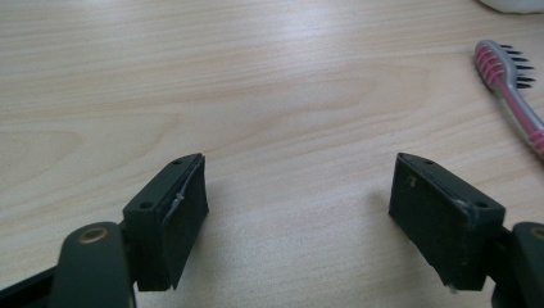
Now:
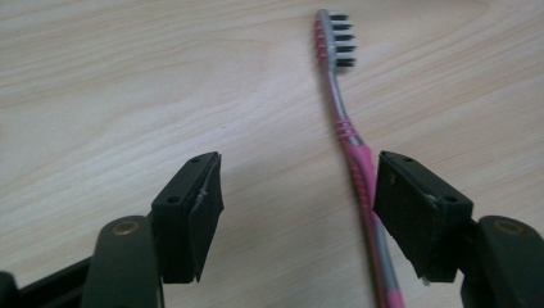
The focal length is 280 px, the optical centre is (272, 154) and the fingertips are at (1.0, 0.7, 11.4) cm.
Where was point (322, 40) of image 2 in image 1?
[495, 60]
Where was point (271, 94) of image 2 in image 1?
[440, 109]
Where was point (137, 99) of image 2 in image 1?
[303, 103]
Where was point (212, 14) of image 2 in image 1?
[371, 47]
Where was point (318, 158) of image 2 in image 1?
[513, 177]
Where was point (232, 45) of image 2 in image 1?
[392, 69]
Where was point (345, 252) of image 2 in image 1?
out of view
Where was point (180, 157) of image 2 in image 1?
[342, 158]
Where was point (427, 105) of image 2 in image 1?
out of view
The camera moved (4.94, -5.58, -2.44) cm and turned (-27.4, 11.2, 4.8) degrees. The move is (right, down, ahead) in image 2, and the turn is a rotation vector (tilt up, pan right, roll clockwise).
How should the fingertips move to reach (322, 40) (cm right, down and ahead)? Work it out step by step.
In image 1: (495, 60)
Lens distortion: small
With the camera's turn undone = (495, 60) rotated by (27.4, -11.2, -4.8) degrees = (458, -126)
Shift in y = -126 - 40 = -166 px
Pixels from centre = -126 - 154 = -280 px
Depth = (focal length × move down - pixels from centre × move ahead) / shift = (280 × (-5.58) - (-280) × (-2.44)) / (-166) = (-1562.4 - 683.2) / (-166) = -2245.6 / (-166) = 13.5 cm
Right of the camera = (x - centre x) × depth / focal length = (322 - 272) × 13.5 / 280 = 2.4 cm
Down from the camera = (y - centre y) × depth / focal length = (40 - 154) × 13.5 / 280 = -5.5 cm
From the fingertips = (right, down, depth) - fingertips = (2.4, -5.5, 13.5) - (1.0, 0.7, 11.4) = (1.4, -6.2, 2.1) cm
Between the fingers? no
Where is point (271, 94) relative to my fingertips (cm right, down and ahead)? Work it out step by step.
In image 1: (440, 109)
Lens distortion: small
With the camera's turn undone = (440, 109) rotated by (27.4, -11.2, -4.8) degrees = (389, -54)
Shift in y = -54 - 94 = -148 px
Pixels from centre = -54 - 154 = -208 px
Depth = (focal length × move down - pixels from centre × move ahead) / shift = (280 × (-5.58) - (-208) × (-2.44)) / (-148) = (-1562.4 - 507.52) / (-148) = -2069.92 / (-148) = 14.0 cm
Right of the camera = (x - centre x) × depth / focal length = (271 - 272) × 14.0 / 280 = -0.1 cm
Down from the camera = (y - centre y) × depth / focal length = (94 - 154) × 14.0 / 280 = -3.0 cm
From the fingertips = (right, down, depth) - fingertips = (-0.1, -3.0, 14.0) - (1.0, 0.7, 11.4) = (-1.1, -3.7, 2.6) cm
Between the fingers? no
